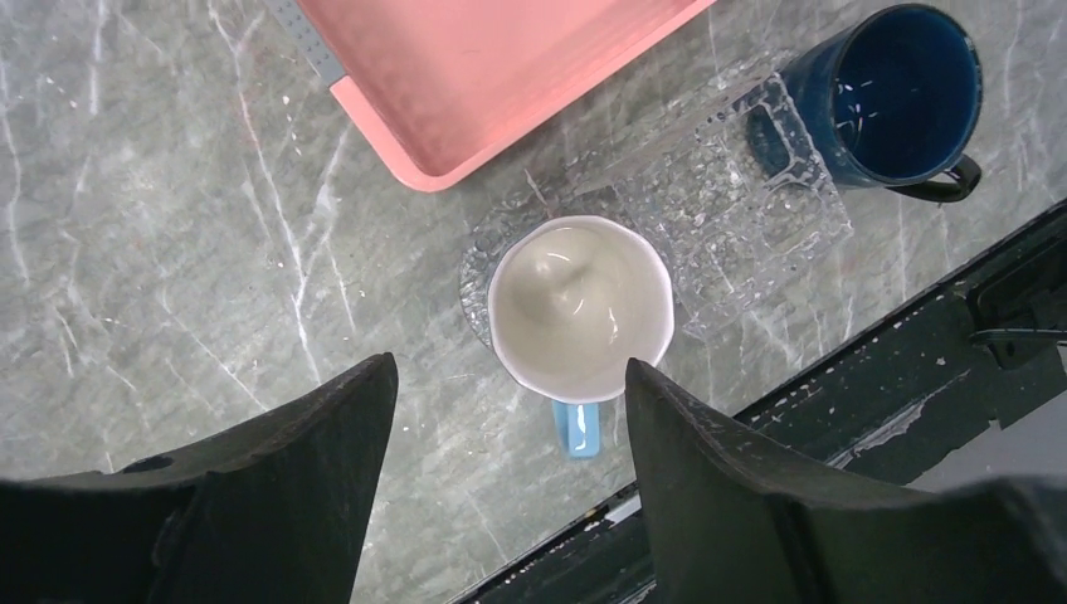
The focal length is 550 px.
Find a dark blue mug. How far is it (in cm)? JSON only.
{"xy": [883, 87], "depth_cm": 32.8}
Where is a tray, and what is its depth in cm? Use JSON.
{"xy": [453, 72], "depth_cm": 32.3}
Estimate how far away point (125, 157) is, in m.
0.30
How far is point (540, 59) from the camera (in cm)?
33.0
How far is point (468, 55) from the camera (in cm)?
32.3
